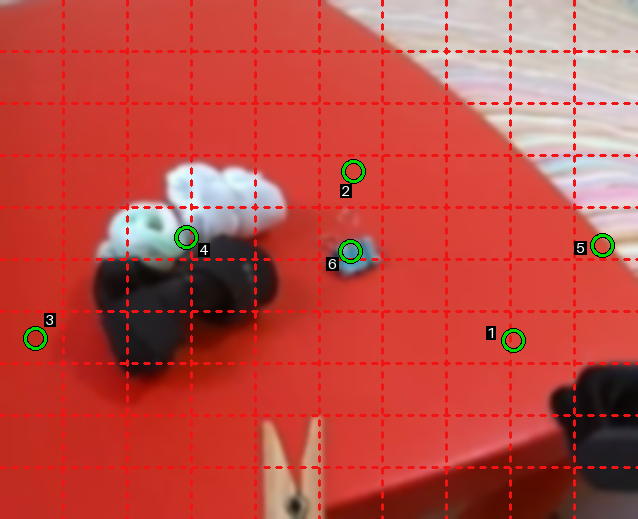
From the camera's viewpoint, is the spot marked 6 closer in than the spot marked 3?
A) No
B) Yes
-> A
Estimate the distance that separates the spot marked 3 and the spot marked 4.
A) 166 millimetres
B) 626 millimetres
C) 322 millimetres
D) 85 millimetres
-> D
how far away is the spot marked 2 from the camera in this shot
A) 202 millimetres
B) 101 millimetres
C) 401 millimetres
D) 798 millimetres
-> C
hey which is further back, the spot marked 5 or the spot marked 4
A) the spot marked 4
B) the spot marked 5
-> B
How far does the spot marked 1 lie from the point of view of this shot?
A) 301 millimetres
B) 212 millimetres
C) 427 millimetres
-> A
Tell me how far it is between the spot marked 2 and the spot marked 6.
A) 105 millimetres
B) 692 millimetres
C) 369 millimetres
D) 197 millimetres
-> A
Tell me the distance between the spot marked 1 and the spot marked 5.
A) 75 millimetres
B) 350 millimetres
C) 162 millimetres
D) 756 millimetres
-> C
